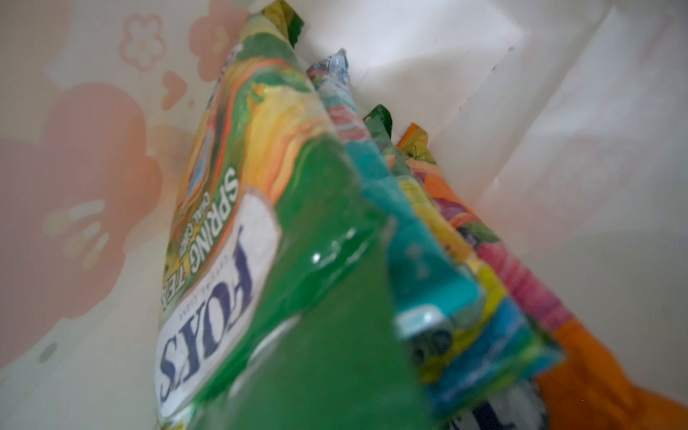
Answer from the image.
farther item, the point at 266,61 vs the point at 202,201: The point at 202,201
distance between the point at 248,125 and the point at 209,201: 3.6 cm
the point at 210,301 z distance from camera: 9.2 cm
the point at 377,374-the point at 209,201 closer to camera: The point at 377,374
camera depth of the point at 209,151: 10.1 cm
the point at 248,125 distance from viewpoint: 7.7 cm
